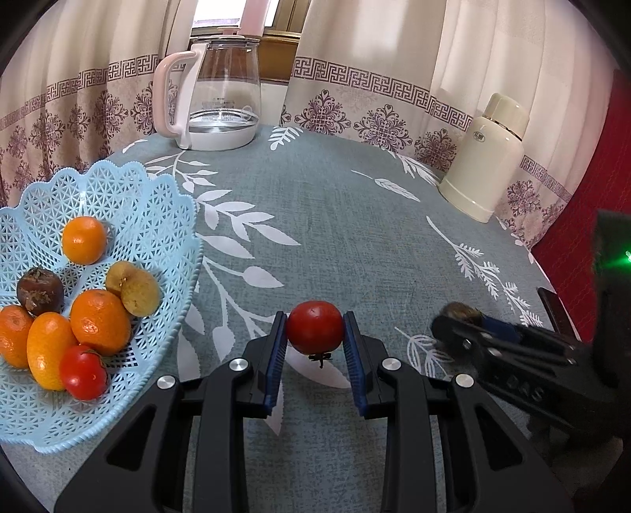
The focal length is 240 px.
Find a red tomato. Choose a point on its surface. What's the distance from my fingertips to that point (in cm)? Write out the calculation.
Where the fingertips would meet: pixel (312, 322), depth ≈ 13.1 cm
Red tomato: pixel (314, 328), depth ≈ 10.8 cm
Ahead = object depth − fingertip depth = 10.8 − 13.1 = -2.3 cm
Right of the fingertips ≈ 0.1 cm
Down from the fingertips ≈ -0.3 cm
Straight-line distance = √(ahead² + right² + down²) = √((-2.3)² + 0.1² + (-0.3)²) = 2.3 cm
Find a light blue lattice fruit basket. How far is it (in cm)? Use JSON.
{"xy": [148, 218], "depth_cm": 15.0}
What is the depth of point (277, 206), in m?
0.24
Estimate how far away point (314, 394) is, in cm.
11.9
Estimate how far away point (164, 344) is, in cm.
7.5
